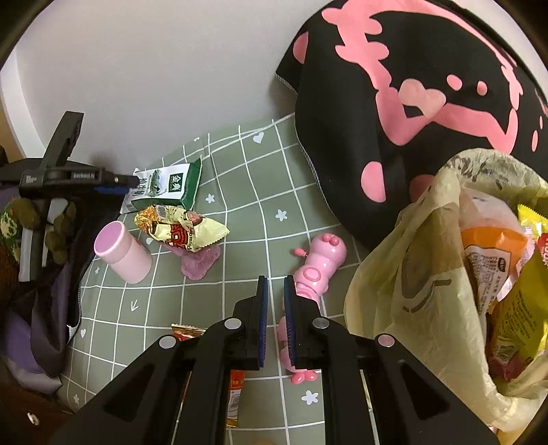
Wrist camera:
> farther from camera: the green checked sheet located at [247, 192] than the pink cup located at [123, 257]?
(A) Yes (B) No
(A) Yes
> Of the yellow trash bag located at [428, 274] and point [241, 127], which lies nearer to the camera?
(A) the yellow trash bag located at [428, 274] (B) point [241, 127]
(A) the yellow trash bag located at [428, 274]
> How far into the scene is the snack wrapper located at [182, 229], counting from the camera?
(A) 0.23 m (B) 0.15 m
(A) 0.23 m
